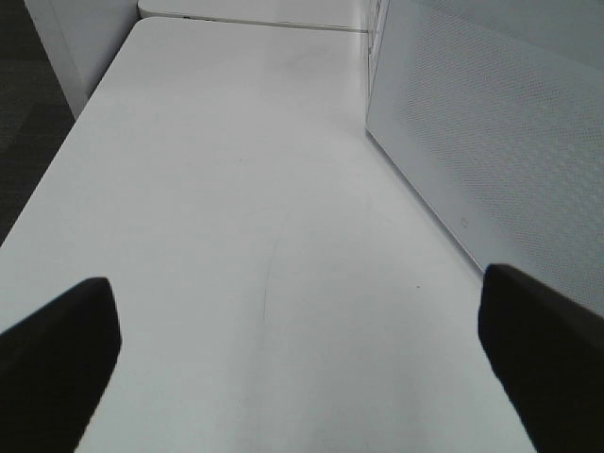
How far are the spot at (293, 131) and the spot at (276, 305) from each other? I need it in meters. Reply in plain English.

The real-world distance between the spot at (293, 131) and the spot at (276, 305) is approximately 0.233 meters.

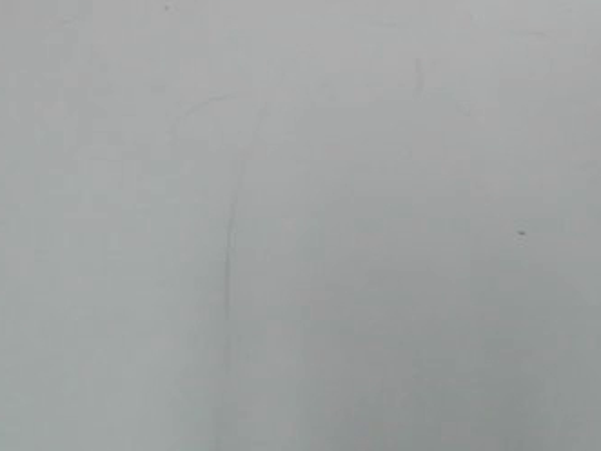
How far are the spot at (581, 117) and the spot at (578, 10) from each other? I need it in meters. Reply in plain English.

The real-world distance between the spot at (581, 117) and the spot at (578, 10) is approximately 0.081 meters.

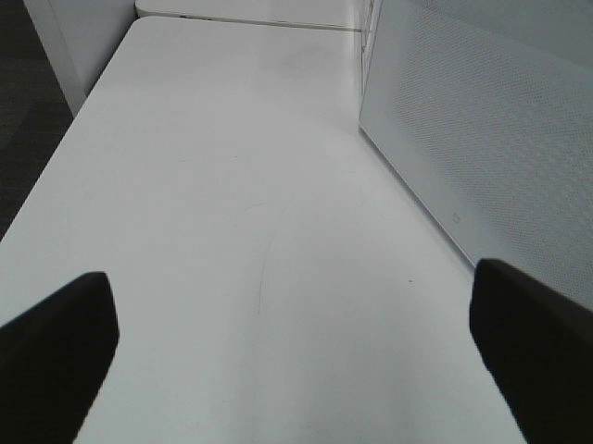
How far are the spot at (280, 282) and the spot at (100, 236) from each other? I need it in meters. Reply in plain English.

The real-world distance between the spot at (280, 282) and the spot at (100, 236) is approximately 0.179 meters.

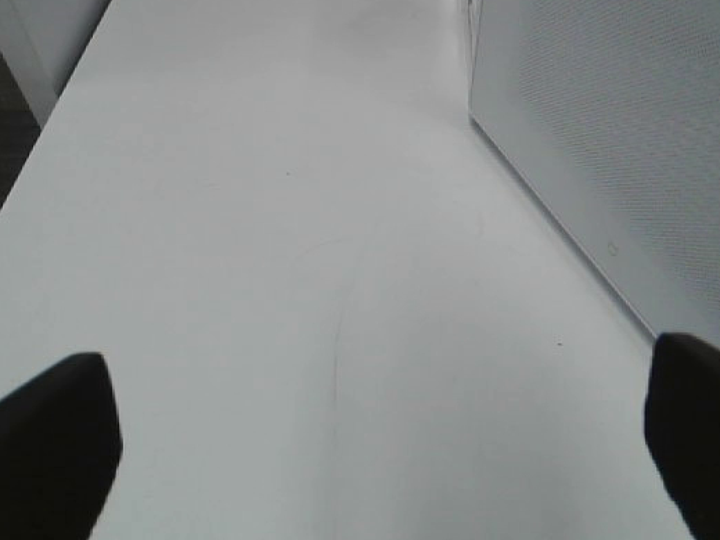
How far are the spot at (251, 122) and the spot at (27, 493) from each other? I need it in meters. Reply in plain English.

The real-world distance between the spot at (251, 122) and the spot at (27, 493) is approximately 0.493 meters.

